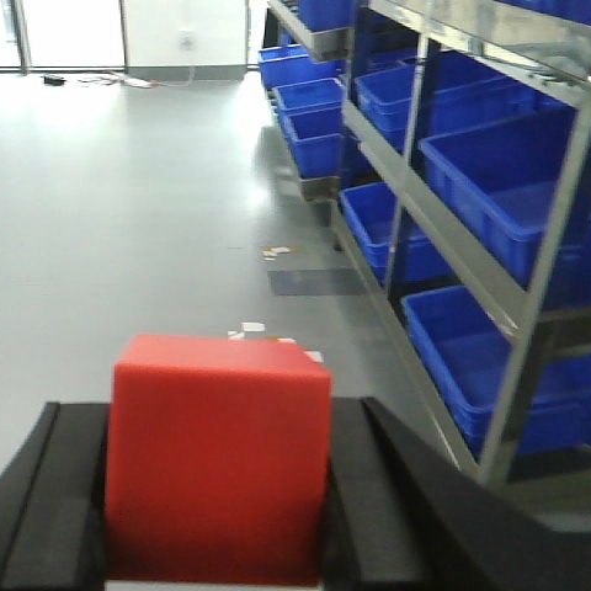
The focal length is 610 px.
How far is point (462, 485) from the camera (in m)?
0.083
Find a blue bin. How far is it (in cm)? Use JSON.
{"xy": [463, 351], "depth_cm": 145.8}
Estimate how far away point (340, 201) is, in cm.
215.9
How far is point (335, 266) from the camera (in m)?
2.161
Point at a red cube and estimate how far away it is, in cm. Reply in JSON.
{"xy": [217, 454], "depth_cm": 9.0}
